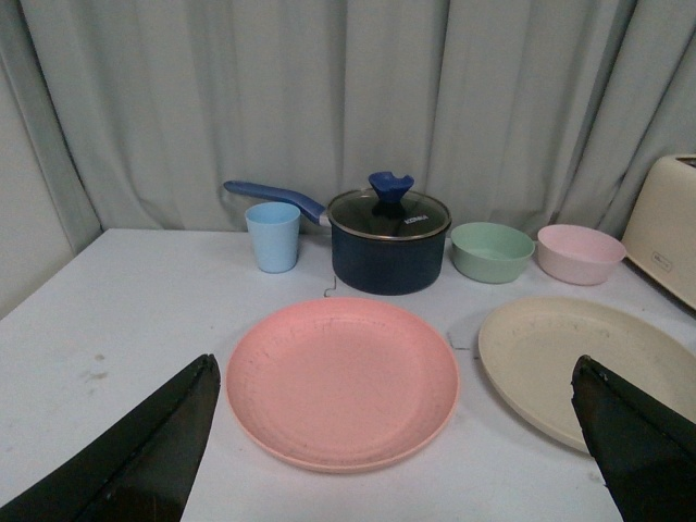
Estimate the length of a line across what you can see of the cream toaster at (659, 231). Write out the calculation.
Real size ≈ 17.5 cm
Edges: (659, 160), (659, 283)
Apparent size = 283 − 160 = 123 px
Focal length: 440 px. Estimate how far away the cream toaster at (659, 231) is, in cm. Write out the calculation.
Distance = focal length × real size ÷ apparent size = 440 × 17.5 ÷ 123 = 62.6 cm
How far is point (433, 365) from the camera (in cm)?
44.6
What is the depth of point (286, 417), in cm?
40.3
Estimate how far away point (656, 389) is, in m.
0.43
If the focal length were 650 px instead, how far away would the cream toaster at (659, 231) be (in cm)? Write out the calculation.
Distance = focal length × real size ÷ apparent size = 650 × 17.5 ÷ 123 = 92.5 cm
